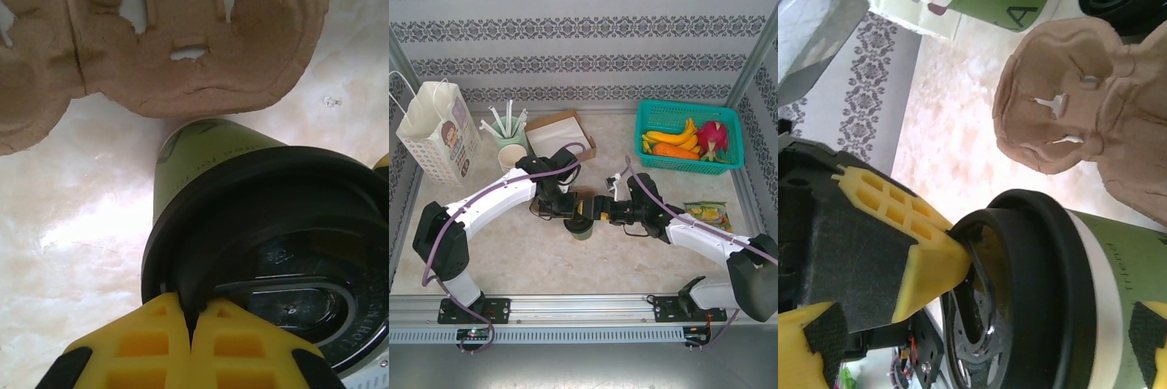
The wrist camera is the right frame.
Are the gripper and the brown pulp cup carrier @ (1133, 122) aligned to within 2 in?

No

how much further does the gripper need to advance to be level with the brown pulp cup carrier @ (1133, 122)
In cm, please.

11.6 cm

